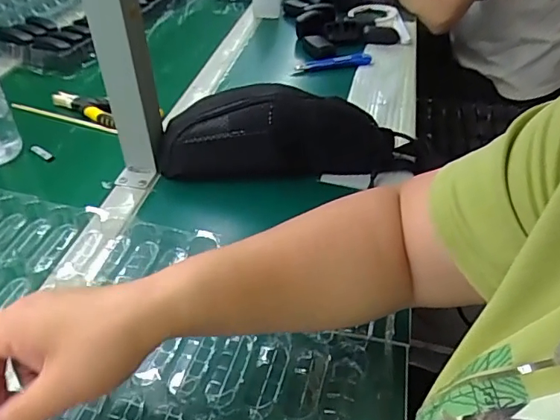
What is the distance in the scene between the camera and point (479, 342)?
0.274 meters

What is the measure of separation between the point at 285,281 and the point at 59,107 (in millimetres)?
526

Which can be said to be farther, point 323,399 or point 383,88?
point 383,88

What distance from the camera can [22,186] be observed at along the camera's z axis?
640 mm

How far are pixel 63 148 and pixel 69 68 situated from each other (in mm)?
227

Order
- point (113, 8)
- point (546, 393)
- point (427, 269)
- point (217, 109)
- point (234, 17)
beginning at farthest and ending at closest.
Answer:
1. point (234, 17)
2. point (217, 109)
3. point (113, 8)
4. point (427, 269)
5. point (546, 393)

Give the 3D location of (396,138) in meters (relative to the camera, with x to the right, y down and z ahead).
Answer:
(0.144, -0.088, 0.617)

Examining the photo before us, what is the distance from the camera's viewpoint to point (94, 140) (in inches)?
26.21

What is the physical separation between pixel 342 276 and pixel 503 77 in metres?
0.873

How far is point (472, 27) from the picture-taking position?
1040 millimetres

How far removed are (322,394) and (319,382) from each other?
0.011 meters

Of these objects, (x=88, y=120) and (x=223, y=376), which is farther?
(x=88, y=120)

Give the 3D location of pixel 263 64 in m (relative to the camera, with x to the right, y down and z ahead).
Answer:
(-0.028, -0.243, 0.832)

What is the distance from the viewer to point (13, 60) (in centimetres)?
80.7

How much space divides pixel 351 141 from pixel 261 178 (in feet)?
0.370

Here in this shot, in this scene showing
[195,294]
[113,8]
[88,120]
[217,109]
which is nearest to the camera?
[195,294]

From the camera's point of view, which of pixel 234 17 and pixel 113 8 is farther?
pixel 234 17

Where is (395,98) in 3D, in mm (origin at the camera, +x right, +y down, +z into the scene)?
(167, -160, 718)

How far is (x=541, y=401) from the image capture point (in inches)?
8.76

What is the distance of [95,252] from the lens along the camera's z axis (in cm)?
49.4

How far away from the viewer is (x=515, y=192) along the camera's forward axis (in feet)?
0.907

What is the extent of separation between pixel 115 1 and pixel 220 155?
0.615 feet

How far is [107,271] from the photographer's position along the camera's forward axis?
0.465 meters
